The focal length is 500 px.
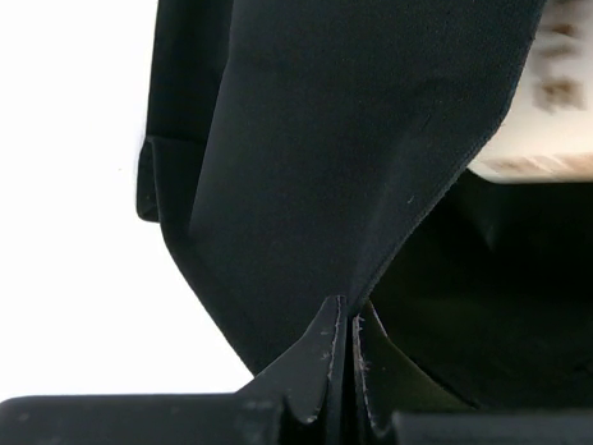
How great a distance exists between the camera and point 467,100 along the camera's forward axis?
0.398ft

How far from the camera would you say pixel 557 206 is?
310 millimetres

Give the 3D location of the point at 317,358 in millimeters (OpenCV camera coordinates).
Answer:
(4, 27, 97)

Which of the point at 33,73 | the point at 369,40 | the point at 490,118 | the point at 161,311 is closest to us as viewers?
the point at 490,118

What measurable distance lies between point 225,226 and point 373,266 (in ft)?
0.360

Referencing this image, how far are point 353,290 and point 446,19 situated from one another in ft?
0.247

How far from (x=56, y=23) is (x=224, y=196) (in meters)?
0.160

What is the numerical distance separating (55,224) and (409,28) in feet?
0.792

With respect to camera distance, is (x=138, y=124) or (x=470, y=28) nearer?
(x=470, y=28)

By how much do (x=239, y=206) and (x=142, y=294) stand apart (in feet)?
0.460

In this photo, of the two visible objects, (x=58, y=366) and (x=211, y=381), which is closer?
(x=58, y=366)

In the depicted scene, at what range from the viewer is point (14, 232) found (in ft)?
0.956

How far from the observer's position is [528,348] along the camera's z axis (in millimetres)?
229

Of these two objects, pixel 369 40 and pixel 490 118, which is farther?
pixel 369 40

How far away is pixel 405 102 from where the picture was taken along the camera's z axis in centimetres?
14.3

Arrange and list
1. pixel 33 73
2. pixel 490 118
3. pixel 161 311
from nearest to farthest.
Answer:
pixel 490 118 < pixel 33 73 < pixel 161 311

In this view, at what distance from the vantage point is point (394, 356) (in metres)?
0.097

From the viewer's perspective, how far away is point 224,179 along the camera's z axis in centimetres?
23.0

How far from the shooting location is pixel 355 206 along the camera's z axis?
159 millimetres

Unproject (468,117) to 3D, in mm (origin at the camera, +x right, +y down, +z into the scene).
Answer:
(42, -26, 120)

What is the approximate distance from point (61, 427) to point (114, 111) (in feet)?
1.004

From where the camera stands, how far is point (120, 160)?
12.51 inches

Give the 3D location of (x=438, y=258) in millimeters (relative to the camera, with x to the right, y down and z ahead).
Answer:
(91, 23, 311)
